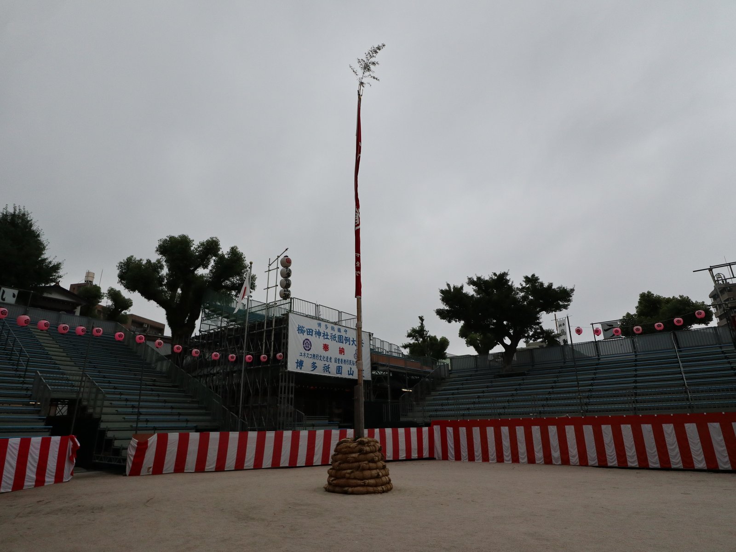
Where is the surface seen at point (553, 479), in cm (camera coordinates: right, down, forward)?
(494, 543, 1082)

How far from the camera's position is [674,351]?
21.9 m

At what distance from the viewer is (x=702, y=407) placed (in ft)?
52.0

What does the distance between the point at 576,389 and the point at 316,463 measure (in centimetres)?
1368

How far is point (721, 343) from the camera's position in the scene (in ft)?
69.5

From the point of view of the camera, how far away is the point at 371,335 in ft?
87.7

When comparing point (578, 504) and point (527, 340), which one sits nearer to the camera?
point (578, 504)

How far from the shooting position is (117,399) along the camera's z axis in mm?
16609

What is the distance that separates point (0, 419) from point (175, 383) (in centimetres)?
941

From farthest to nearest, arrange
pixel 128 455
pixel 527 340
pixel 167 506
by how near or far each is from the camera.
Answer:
pixel 527 340
pixel 128 455
pixel 167 506

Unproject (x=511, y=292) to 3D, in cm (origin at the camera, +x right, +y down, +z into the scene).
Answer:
(1055, 123, 2977)

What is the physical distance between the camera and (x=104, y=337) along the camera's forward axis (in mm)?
24359

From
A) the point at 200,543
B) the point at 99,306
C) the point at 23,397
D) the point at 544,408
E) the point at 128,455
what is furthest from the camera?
the point at 99,306

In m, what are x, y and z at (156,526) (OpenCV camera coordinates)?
(-2.84, 3.37, 5.44)

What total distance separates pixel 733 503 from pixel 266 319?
64.2 ft

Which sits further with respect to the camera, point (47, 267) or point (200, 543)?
point (47, 267)

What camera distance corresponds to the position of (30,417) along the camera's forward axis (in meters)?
12.7

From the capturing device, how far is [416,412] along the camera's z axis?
23.7m

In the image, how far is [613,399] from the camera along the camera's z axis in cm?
1800

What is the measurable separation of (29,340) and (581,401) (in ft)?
86.5

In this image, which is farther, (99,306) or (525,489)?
(99,306)

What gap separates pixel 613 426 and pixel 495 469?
13.9 feet

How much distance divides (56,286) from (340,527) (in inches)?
1553
